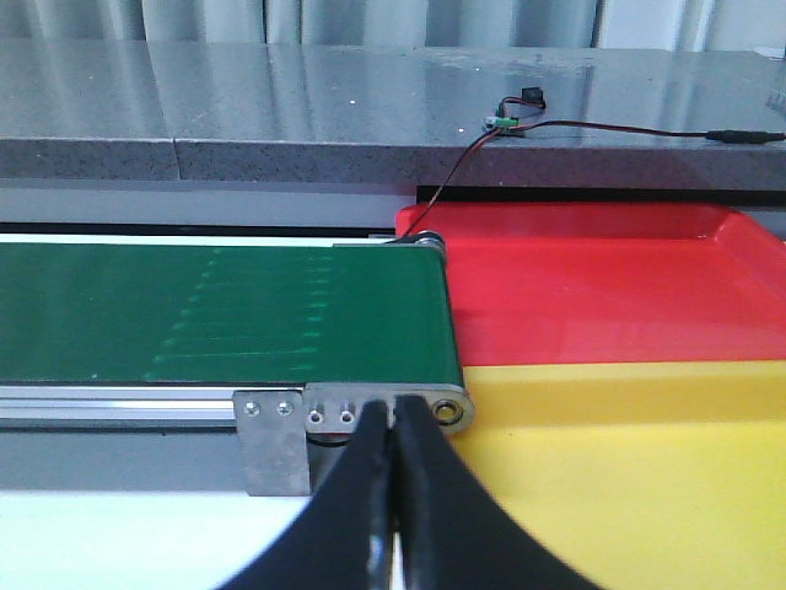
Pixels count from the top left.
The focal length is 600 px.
**Question:** Would cropping away the right half of this picture keep the part of the yellow tray located at 639,467 in view?
**Answer:** No

**Question:** Would lifting the yellow tray located at 639,467 straight up in the picture leave it on the left side of the image?
**Answer:** No

